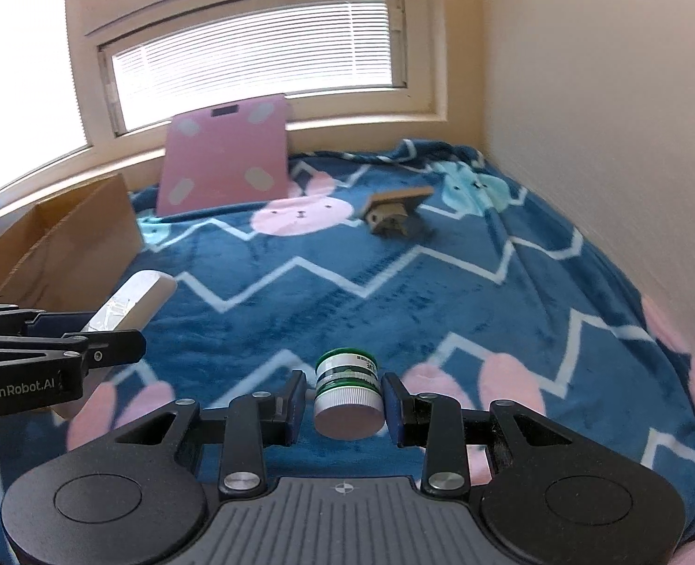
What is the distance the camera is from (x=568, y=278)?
35.4 centimetres

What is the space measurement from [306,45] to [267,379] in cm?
68.6

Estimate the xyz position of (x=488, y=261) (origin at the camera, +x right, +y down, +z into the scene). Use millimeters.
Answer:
(168, -25, 392)

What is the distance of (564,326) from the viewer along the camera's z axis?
0.30 metres

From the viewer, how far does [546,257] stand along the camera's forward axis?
389 mm

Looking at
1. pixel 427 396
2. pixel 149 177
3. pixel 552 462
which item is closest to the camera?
pixel 552 462

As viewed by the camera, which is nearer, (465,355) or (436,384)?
(436,384)

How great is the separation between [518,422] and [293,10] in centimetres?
80.1

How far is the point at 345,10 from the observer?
22.65 inches

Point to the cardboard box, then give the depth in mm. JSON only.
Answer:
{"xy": [65, 250], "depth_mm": 302}

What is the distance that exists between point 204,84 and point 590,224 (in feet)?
2.57

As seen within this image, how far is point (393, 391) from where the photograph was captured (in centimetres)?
11.1

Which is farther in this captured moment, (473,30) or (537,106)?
(473,30)

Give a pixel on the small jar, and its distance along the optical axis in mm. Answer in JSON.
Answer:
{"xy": [348, 397], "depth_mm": 119}

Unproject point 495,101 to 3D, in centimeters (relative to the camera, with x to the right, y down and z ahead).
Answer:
(28.0, -34.6, 55.4)

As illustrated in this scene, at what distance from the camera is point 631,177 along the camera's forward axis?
27.8 cm

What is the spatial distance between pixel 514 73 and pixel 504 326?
45.0 centimetres

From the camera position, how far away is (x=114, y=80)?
585 millimetres

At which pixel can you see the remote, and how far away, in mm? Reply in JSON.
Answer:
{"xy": [133, 301], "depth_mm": 180}

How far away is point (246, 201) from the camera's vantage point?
579mm
